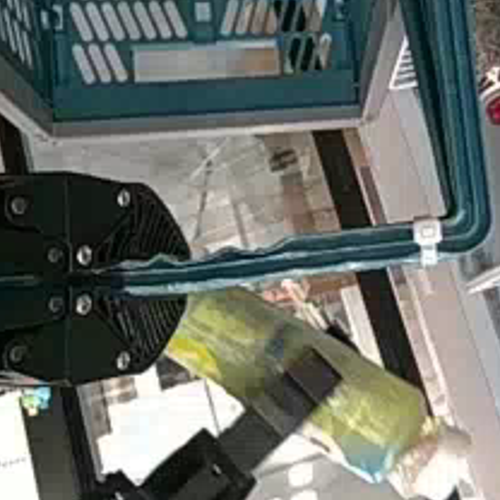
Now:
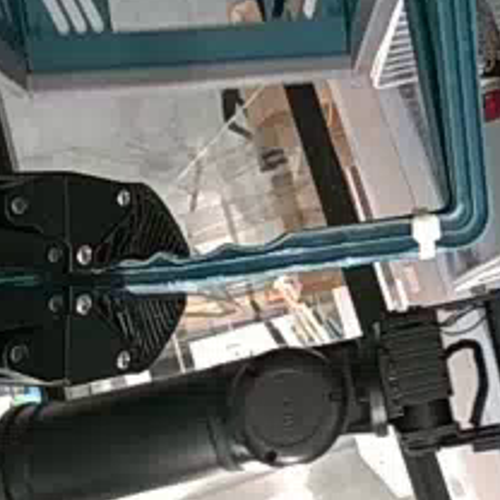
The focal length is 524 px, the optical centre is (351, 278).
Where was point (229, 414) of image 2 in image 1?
moved
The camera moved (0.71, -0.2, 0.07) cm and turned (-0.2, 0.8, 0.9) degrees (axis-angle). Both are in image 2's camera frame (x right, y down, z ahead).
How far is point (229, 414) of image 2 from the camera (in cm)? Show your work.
Match in image 1: it moved, so can't triangulate
Depth by eye ≈ 32.2 cm
